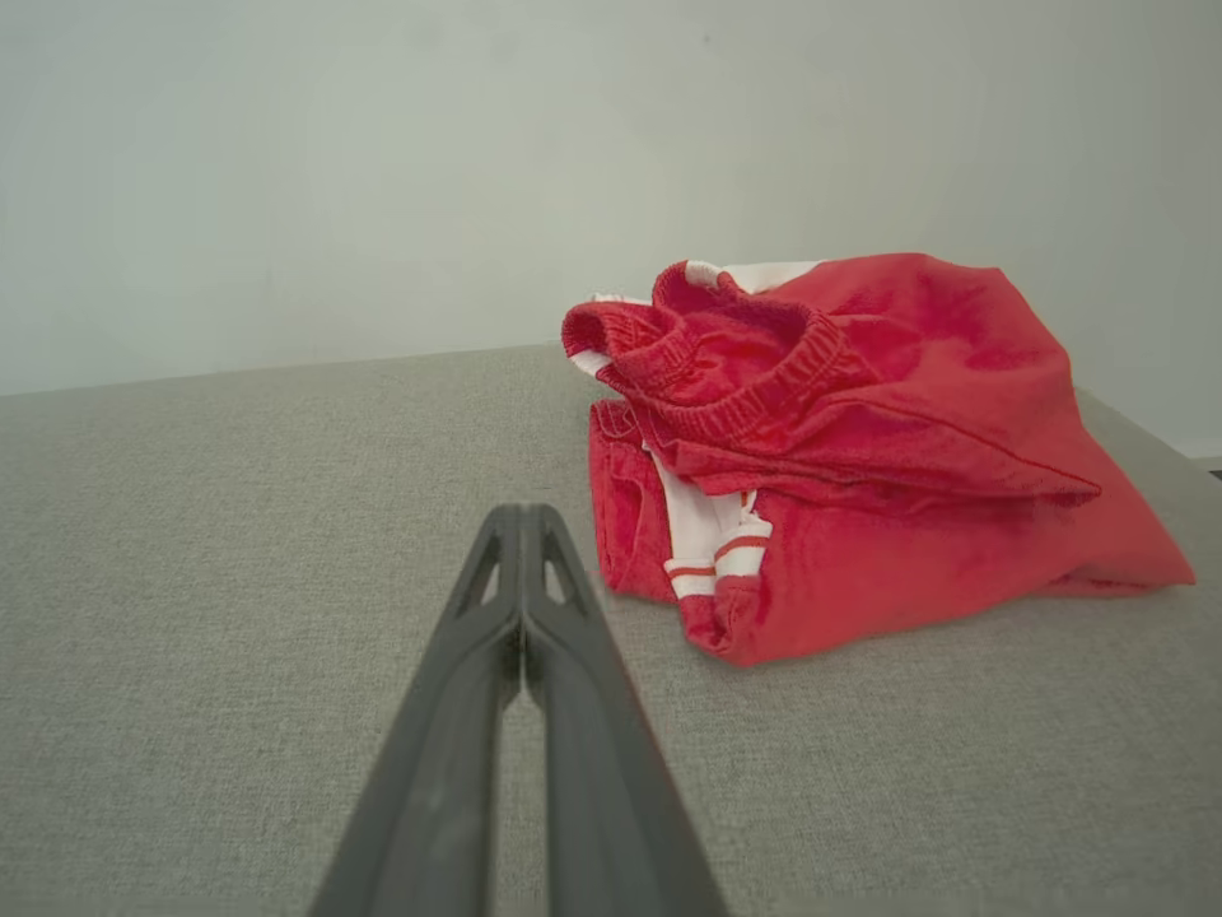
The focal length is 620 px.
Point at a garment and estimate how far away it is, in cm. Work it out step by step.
Pixel: (849, 447)
Opposite edges: (591, 487), (1075, 397)
Apparent size = √((1075 - 591)² + (487 - 397)²) = 492 px
Real size ≈ 18.5 cm
Depth = focal length × real size / apparent size = 620 × 18.5 / 492 = 23.3 cm
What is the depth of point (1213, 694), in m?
0.183
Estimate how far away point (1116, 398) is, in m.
0.679
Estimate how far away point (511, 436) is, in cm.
32.9
